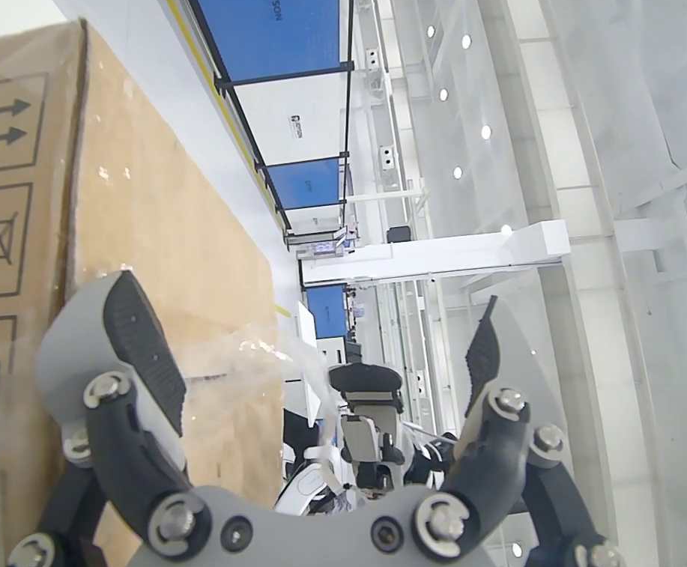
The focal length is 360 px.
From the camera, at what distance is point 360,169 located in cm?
670.9

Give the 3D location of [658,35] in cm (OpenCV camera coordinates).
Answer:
(346.2, -271.4, 380.1)

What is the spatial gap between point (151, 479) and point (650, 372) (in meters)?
6.193

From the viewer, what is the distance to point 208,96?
8.685 ft

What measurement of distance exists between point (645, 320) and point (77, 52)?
19.903ft

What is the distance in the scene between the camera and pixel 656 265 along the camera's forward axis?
176.53 inches

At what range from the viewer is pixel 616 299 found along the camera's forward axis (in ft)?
16.260

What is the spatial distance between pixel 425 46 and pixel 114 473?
27.707ft

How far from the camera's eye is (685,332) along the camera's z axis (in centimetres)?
421.4

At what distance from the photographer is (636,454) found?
472.8 cm

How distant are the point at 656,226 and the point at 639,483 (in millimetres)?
3323

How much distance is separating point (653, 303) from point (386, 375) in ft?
18.893

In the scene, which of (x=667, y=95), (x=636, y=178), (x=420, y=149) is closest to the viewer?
(x=667, y=95)

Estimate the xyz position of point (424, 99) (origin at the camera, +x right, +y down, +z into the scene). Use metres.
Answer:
(1.576, -3.589, 7.058)

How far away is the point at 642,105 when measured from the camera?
4221mm

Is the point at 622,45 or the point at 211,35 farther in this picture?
the point at 622,45

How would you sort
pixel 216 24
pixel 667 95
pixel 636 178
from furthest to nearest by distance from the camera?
pixel 636 178 → pixel 667 95 → pixel 216 24

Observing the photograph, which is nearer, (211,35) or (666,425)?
(211,35)

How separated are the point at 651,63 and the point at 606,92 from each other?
2.136 ft

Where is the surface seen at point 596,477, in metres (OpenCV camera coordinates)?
(3.604, 2.770, 5.159)

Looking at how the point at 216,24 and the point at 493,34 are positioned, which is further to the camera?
the point at 493,34

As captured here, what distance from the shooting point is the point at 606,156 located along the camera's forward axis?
190.51 inches

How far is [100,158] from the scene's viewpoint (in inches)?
4.17
